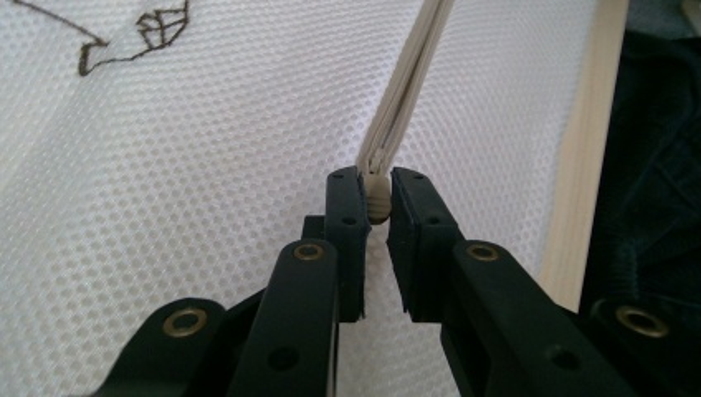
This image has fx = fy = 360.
Estimate the camera's range to point (177, 263).
Options: 6.3cm | 27.5cm | 13.1cm
Answer: 13.1cm
Estimate the camera's range to the zipper tape at (414, 75).
Options: 25.2cm | 16.7cm
Answer: 16.7cm
Estimate the camera's range to point (309, 139).
Options: 15.2cm | 59.0cm | 30.0cm | 116.2cm
Answer: 15.2cm
